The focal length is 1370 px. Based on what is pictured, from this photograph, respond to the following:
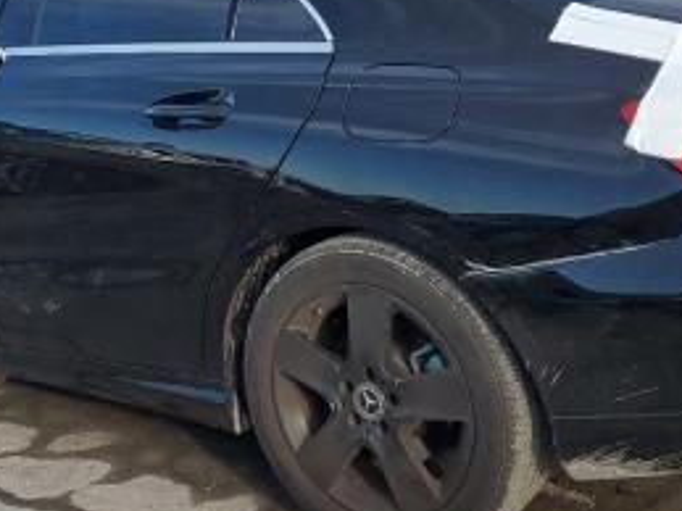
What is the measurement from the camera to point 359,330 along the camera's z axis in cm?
305

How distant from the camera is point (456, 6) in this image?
3.00 meters

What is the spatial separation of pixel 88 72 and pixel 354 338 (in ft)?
3.49

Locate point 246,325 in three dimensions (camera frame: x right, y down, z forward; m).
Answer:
(-0.23, 0.17, 3.31)

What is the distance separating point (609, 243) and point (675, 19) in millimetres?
510

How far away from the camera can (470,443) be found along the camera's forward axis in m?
2.97

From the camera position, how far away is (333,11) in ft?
10.3

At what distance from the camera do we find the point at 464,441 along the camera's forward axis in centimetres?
298

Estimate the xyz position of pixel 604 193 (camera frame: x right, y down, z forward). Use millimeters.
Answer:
(517, -123, 2715)

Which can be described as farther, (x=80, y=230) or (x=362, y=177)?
(x=80, y=230)

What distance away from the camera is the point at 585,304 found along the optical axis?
2.76 metres

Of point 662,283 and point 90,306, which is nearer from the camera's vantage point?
point 662,283

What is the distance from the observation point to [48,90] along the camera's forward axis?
359cm

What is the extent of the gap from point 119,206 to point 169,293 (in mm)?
257

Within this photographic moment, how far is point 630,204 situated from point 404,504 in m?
0.89

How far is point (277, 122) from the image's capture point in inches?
123

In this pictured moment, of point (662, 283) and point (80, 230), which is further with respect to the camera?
point (80, 230)

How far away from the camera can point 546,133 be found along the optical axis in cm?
278

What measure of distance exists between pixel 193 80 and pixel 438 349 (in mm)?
909

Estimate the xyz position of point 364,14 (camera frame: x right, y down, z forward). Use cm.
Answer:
(5, -55, 309)

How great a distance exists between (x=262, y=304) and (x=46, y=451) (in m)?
1.13
